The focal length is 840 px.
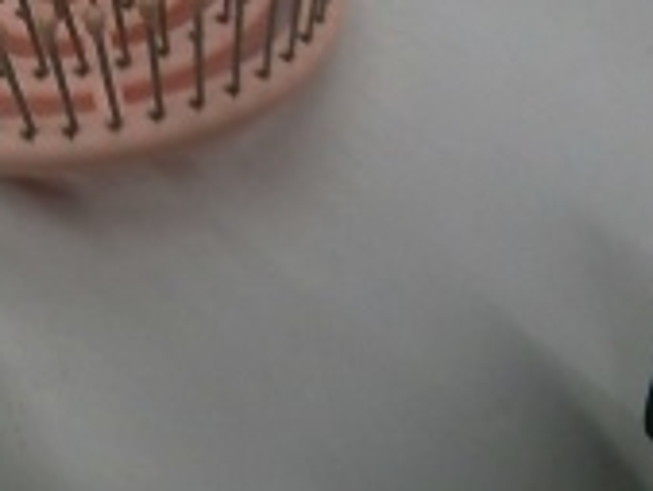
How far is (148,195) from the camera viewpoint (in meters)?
0.111

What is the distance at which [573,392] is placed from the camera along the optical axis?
11.0 cm

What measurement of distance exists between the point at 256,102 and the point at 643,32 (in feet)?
0.197

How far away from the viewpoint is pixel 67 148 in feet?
0.328

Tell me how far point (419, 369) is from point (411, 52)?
0.047m

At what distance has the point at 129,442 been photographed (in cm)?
9.9

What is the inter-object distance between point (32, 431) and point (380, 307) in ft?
0.152

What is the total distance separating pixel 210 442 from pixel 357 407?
0.061 feet

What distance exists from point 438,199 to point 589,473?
0.038 m

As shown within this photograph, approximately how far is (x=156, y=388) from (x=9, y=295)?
2.3 cm

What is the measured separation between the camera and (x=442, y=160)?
120mm

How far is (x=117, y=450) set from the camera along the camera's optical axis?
0.099 m

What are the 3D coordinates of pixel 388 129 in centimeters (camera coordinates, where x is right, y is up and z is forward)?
(0.8, 1.6, 12.0)

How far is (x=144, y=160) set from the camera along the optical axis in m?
0.113

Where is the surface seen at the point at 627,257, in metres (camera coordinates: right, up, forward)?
(0.038, -0.002, 0.118)

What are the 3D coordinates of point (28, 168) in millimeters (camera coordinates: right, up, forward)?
(-37, 10, 101)

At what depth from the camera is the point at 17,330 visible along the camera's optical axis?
10.2 centimetres

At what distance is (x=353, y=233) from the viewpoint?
0.373 ft
